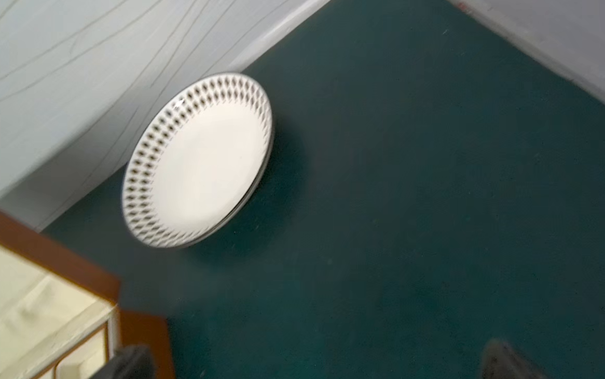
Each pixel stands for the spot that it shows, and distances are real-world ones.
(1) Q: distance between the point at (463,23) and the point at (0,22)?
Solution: 0.515 metres
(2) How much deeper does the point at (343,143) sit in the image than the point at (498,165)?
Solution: 0.078 metres
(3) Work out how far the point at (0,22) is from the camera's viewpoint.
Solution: 0.388 metres
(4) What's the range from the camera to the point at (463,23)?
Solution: 0.371 metres
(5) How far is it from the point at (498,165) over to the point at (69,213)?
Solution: 0.578 metres
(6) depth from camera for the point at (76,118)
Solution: 0.491 metres
